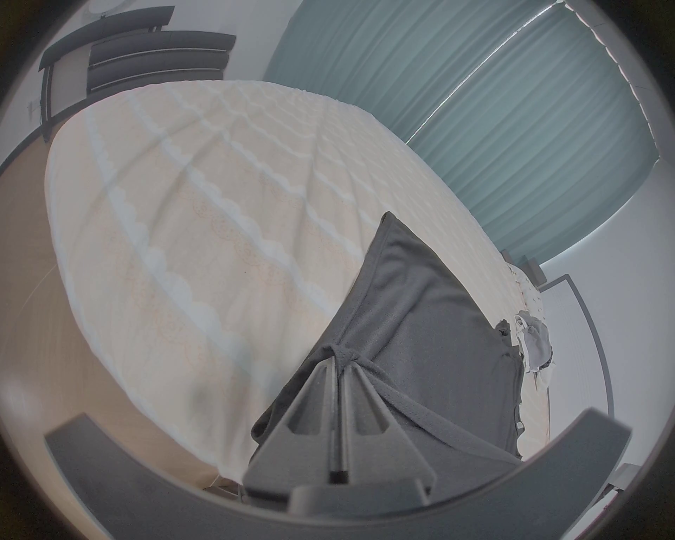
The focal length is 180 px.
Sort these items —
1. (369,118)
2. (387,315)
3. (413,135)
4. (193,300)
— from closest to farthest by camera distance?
(193,300) → (387,315) → (369,118) → (413,135)

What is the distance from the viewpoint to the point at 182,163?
0.134 m

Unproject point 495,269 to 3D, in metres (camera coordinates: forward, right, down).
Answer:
(0.692, 0.742, -0.006)

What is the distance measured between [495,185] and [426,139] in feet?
2.250

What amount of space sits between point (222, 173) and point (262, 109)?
9.89 inches

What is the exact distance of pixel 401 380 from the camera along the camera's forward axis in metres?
0.148

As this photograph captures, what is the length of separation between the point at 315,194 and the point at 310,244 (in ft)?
0.270

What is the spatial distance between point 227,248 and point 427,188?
68.0 cm

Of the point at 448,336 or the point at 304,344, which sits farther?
the point at 448,336

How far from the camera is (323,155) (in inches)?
11.34

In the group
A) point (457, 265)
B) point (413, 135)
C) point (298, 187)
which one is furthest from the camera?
point (413, 135)

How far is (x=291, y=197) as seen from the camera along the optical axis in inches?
7.52

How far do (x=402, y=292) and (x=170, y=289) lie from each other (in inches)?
8.43

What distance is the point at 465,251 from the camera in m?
0.482

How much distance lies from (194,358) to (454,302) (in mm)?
323

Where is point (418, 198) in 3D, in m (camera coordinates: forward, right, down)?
(0.453, 0.222, -0.196)

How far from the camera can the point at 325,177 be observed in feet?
0.829

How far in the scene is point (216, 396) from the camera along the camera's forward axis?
84 millimetres

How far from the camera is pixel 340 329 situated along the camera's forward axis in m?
0.145

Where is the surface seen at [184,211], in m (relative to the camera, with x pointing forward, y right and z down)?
(0.120, -0.127, -0.049)

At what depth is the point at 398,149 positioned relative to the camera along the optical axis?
2.303 ft

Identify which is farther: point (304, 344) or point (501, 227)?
point (501, 227)
